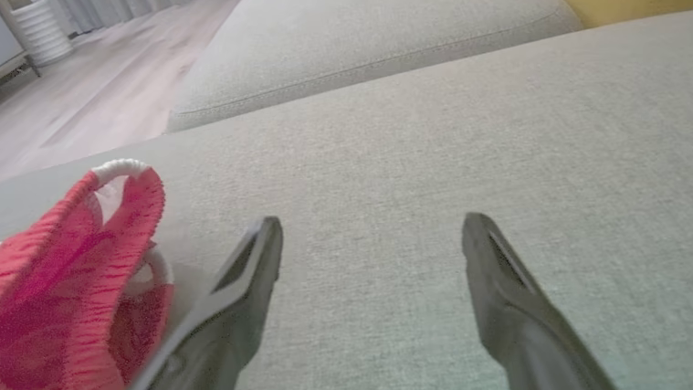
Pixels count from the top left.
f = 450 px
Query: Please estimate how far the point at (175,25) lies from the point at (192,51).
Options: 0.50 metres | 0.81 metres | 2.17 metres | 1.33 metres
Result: 0.81 metres
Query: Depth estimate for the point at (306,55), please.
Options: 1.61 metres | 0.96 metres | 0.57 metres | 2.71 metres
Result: 0.57 metres
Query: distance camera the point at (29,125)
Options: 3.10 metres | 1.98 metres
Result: 1.98 metres
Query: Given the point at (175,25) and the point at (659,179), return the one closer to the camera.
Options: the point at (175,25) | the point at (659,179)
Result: the point at (659,179)
